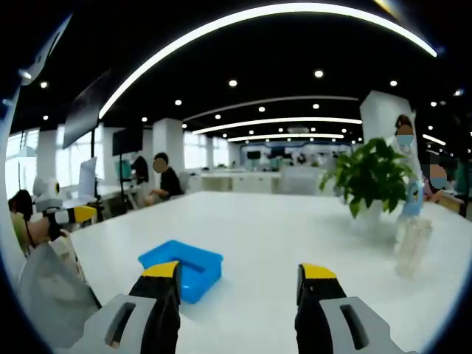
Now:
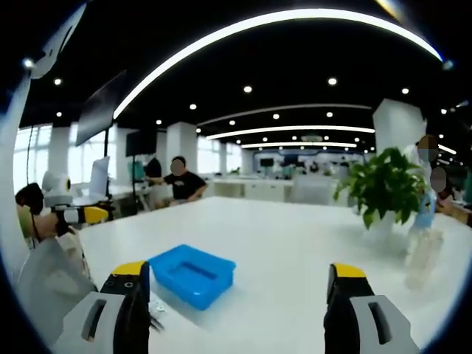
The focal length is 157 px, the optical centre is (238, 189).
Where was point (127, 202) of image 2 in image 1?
[116, 202]
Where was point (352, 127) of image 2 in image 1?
[339, 119]
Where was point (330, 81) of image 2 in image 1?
[317, 74]
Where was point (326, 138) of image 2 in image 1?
[313, 129]
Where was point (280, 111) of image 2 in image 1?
[266, 104]
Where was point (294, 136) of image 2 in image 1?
[281, 128]
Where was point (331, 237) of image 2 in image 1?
[318, 227]
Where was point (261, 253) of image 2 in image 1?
[249, 245]
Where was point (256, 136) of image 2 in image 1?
[242, 129]
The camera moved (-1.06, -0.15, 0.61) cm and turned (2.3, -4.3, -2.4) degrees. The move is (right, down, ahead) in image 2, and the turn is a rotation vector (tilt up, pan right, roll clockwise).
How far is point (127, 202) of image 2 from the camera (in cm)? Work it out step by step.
In image 1: (116, 202)
Lens distortion: too large to triangulate
Estimated depth: about 228.8 cm
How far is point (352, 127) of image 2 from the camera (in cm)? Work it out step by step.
In image 1: (339, 119)
Lens distortion: too large to triangulate
Estimated depth: about 337.2 cm
